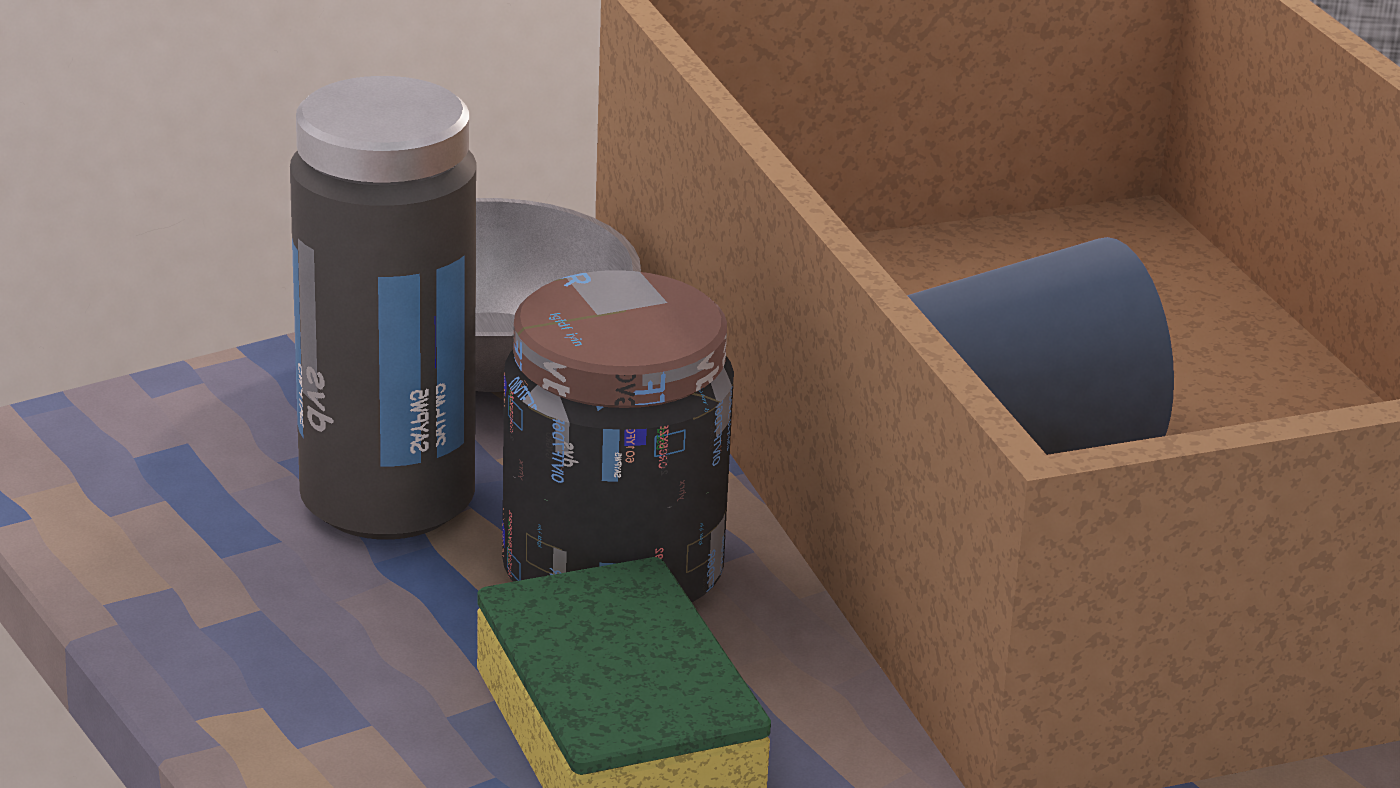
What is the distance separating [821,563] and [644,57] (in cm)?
21.8

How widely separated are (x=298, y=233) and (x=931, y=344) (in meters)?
0.214

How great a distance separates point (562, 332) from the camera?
3.119ft

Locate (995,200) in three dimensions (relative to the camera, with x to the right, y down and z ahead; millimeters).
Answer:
(123, -80, 1247)

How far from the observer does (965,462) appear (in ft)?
2.885

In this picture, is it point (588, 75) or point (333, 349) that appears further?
point (588, 75)

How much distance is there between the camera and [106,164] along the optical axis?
1.484 meters

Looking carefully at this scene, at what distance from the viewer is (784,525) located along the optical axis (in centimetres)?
103.6

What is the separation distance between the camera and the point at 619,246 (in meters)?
1.133

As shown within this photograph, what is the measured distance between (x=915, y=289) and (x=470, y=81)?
461mm

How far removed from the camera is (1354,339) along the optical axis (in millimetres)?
1141

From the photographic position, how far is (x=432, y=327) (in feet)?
3.215

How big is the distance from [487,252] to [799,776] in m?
0.320

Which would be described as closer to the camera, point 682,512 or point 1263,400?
point 682,512

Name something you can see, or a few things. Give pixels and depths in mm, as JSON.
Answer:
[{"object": "sponge", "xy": [618, 682], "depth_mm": 900}]

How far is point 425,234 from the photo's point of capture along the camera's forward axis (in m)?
0.962

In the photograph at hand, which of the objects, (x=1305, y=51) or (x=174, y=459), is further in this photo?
(x=1305, y=51)

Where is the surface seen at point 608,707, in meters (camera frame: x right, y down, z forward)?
(-0.027, 0.093, 0.889)
